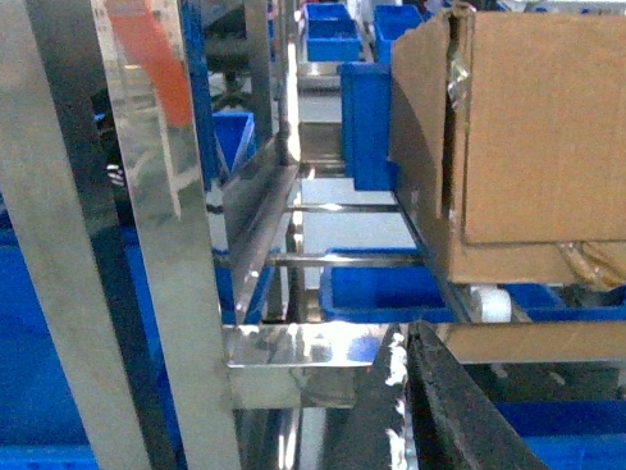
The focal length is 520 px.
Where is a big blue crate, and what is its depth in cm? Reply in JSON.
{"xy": [364, 80], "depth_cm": 74.6}
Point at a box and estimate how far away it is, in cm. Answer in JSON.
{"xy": [592, 142], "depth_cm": 34.6}
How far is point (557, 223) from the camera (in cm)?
36.2
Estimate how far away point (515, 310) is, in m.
0.372
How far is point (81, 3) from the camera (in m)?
0.229
